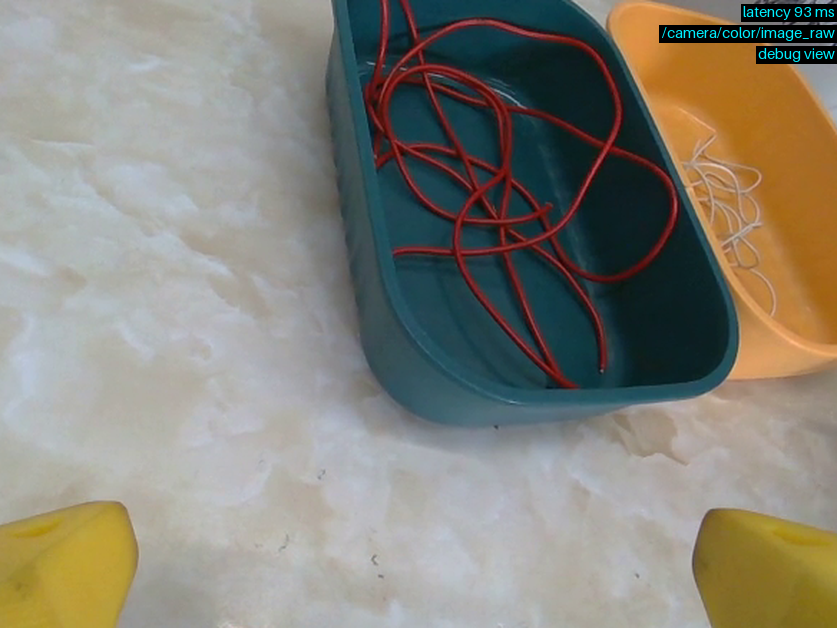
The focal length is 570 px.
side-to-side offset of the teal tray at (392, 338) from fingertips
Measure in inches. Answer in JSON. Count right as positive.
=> {"right_in": -0.3}
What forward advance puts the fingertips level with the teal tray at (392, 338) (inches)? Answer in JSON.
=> {"answer_in": 4.1}
